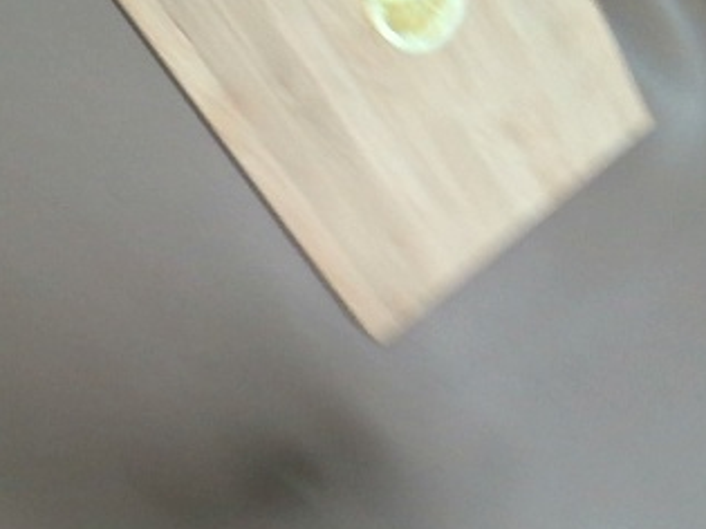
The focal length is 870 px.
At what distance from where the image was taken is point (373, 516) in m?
0.65

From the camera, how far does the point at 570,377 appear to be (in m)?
0.67

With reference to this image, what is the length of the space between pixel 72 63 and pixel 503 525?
47.0 cm

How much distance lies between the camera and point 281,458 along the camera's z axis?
60.6 centimetres

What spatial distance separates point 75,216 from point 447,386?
0.29 meters

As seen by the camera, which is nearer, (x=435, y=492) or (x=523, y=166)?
(x=523, y=166)

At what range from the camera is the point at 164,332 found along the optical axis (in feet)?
1.82

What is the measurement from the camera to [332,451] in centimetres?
61.9

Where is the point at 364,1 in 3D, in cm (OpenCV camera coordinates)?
(0.5, -15.3, 53.3)

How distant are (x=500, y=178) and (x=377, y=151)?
3.63 inches

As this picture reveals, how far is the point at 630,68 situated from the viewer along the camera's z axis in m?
0.62

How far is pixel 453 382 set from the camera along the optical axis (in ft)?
2.10

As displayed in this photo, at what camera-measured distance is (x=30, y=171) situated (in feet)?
1.64

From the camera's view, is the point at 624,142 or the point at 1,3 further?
the point at 624,142

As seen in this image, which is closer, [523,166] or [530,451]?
[523,166]

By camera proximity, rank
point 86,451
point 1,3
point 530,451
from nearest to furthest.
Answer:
point 1,3 < point 86,451 < point 530,451

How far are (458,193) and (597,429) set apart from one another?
0.24m

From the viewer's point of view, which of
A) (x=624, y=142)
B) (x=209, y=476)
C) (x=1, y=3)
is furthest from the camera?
(x=624, y=142)

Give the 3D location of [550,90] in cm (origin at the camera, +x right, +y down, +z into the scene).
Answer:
(12.6, -11.1, 59.7)

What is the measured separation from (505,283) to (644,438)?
19.8 cm

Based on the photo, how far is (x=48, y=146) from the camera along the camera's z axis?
501 mm

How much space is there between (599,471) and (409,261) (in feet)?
0.86

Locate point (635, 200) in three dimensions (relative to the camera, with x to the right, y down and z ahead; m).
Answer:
(0.199, -0.043, 0.652)
